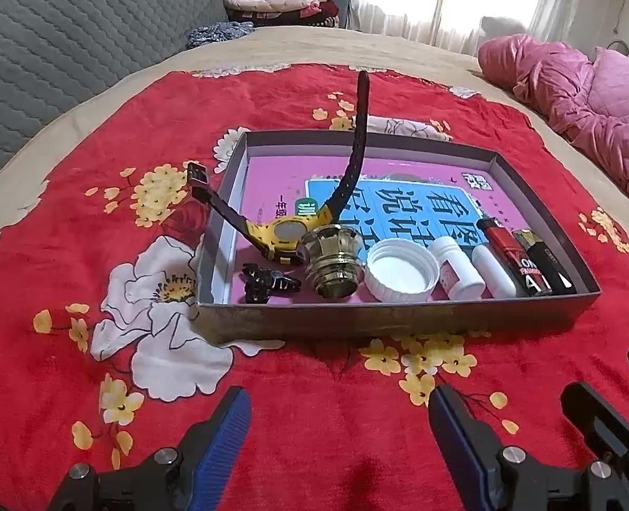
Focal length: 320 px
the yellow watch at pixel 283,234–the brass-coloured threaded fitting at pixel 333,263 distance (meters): 0.06
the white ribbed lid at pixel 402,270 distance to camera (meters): 0.22
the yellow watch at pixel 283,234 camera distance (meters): 0.23
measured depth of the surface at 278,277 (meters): 0.20
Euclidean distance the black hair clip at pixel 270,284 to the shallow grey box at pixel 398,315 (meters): 0.08
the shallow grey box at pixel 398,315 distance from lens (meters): 0.18
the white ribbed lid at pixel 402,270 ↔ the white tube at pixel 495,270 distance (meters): 0.07
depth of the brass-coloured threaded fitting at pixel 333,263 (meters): 0.19
